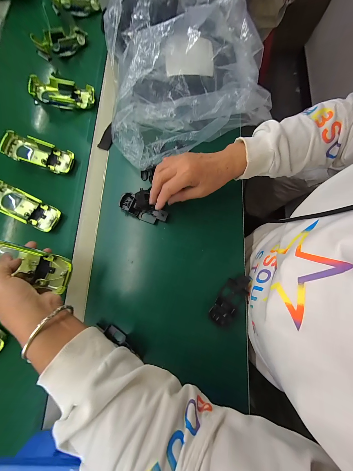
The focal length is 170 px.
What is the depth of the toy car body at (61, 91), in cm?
40.3
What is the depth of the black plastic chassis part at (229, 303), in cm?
31.6
